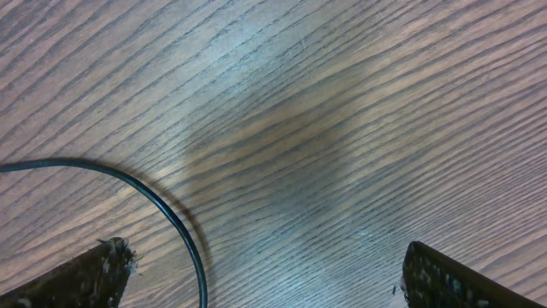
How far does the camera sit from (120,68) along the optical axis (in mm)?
166

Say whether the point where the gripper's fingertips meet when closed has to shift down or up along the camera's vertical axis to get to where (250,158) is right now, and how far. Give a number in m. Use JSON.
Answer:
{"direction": "up", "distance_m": 0.031}

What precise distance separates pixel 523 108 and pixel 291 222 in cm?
16.4

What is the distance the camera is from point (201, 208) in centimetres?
18.3

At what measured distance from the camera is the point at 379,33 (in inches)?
6.43

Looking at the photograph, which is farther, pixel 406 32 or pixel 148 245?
pixel 148 245

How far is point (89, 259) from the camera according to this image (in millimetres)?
76

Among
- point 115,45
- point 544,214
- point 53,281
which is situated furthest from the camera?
point 544,214

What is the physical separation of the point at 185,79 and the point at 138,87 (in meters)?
0.030

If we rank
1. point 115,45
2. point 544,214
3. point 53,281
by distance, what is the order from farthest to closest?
point 544,214 > point 115,45 > point 53,281

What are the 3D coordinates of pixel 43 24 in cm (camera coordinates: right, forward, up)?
(-13.3, 16.1, 7.5)

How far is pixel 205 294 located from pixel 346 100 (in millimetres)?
160

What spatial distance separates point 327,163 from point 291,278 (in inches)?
3.34

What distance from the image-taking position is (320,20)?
16.2cm

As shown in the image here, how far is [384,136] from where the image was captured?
0.574 feet

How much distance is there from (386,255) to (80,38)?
239 millimetres

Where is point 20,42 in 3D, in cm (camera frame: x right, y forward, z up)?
(-14.8, 16.2, 6.5)

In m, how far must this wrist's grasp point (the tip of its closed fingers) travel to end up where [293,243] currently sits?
0.098

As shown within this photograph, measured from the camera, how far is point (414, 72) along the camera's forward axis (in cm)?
16.8

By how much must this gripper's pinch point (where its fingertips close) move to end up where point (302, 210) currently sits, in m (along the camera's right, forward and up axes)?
(0.021, 0.089, -0.003)

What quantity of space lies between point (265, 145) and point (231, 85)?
4.2cm

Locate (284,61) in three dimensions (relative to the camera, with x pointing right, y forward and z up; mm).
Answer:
(8, 166, 55)

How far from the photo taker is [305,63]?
0.166 m

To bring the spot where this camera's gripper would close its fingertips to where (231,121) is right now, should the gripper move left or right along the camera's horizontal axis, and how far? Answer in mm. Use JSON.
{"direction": "left", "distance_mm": 25}

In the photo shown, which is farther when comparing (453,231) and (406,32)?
(453,231)

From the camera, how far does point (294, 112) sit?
172 millimetres

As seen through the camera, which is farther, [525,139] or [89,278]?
[525,139]
